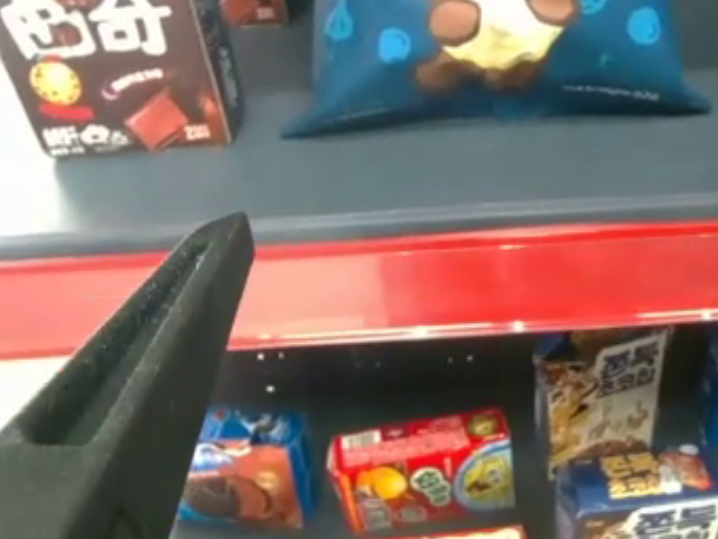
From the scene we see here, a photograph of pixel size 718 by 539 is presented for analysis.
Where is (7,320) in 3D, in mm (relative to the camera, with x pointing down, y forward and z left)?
(22, 311, 145)

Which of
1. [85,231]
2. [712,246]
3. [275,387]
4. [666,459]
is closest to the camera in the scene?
[712,246]

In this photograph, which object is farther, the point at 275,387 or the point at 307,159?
the point at 275,387

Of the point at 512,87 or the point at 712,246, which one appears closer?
the point at 712,246

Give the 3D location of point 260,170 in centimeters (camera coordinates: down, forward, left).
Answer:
(-4.5, 32.7, 4.3)

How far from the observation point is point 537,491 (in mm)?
624

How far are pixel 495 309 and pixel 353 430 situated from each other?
1.369 ft

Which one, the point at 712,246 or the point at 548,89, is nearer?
the point at 712,246

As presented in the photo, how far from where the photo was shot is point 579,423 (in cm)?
60.4

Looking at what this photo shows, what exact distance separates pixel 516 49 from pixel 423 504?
0.449 m

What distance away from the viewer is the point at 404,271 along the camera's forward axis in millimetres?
277

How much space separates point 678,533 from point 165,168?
0.414 metres

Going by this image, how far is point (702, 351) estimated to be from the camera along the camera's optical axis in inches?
25.11

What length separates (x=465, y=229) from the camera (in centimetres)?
27.5

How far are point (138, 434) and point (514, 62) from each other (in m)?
0.256

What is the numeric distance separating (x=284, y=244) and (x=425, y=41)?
4.18 inches

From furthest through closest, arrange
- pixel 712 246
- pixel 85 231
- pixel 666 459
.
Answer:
pixel 666 459 → pixel 85 231 → pixel 712 246

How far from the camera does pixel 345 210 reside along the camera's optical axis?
290 millimetres

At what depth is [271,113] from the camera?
0.375 meters

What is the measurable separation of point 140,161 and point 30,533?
297 millimetres

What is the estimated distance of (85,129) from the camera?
352mm

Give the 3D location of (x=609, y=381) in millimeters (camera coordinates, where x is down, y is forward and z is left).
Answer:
(99, 581, -221)

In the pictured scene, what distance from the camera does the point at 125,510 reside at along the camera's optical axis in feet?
0.277
